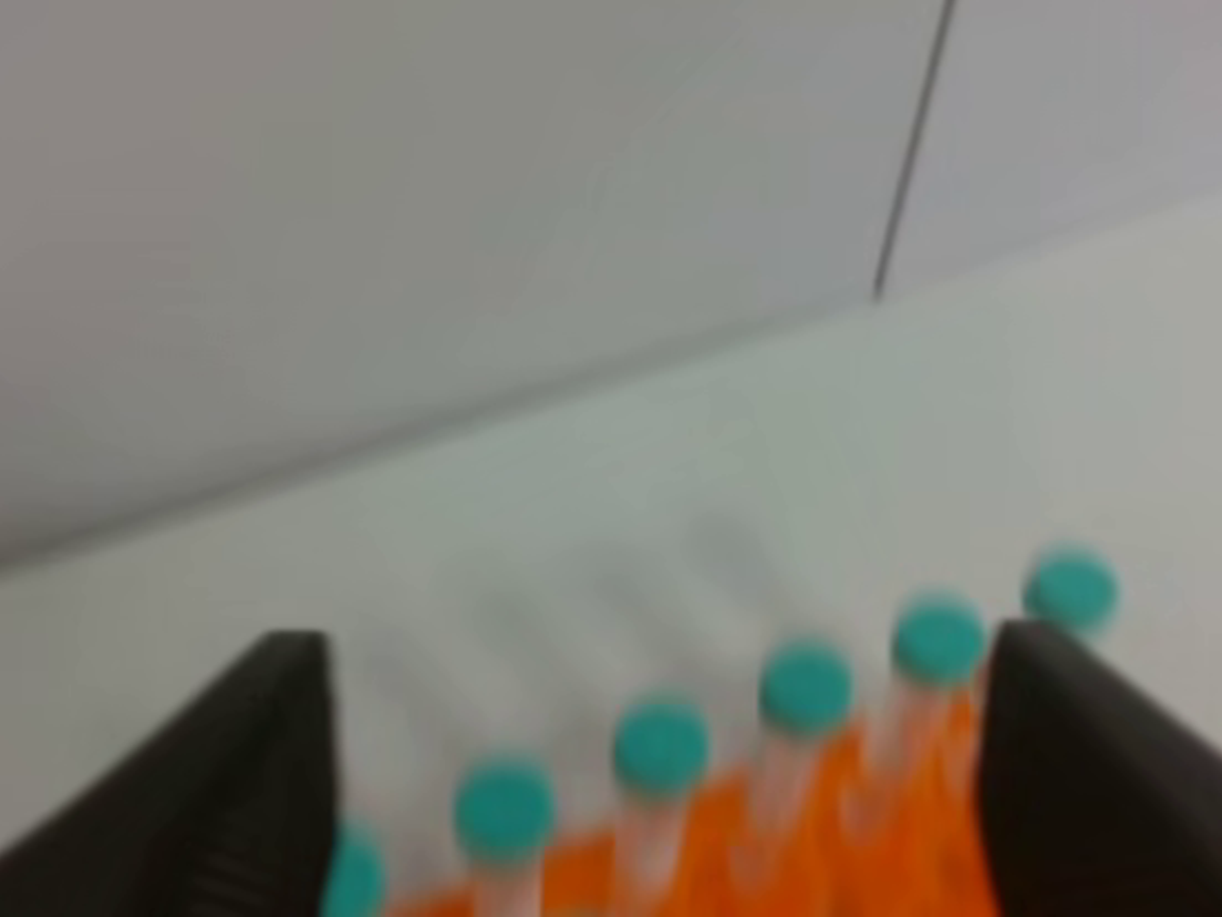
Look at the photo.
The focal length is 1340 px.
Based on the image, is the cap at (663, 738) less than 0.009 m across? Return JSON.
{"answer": false}
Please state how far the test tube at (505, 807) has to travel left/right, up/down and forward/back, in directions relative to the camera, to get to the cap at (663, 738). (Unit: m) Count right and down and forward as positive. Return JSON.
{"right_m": 0.033, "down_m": -0.014, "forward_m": 0.001}
